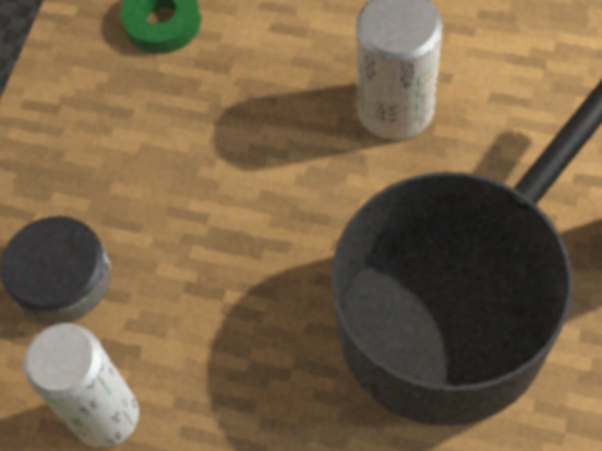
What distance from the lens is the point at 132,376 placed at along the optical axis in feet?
2.74

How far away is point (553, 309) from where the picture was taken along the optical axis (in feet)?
2.63

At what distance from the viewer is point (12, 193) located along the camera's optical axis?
918 millimetres

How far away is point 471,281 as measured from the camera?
85.0 cm

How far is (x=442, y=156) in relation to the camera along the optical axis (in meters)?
0.91

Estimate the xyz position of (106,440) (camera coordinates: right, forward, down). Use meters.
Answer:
(-0.147, 0.790, 0.162)

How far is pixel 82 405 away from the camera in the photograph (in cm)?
71.4

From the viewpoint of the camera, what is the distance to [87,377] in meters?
0.70

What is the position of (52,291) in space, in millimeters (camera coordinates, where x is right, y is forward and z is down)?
(-197, 834, 52)

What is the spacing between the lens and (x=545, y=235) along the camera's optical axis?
0.78 metres

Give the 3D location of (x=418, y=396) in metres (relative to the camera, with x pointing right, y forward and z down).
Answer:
(0.082, 0.744, 0.120)

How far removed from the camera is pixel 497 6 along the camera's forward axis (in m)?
0.97
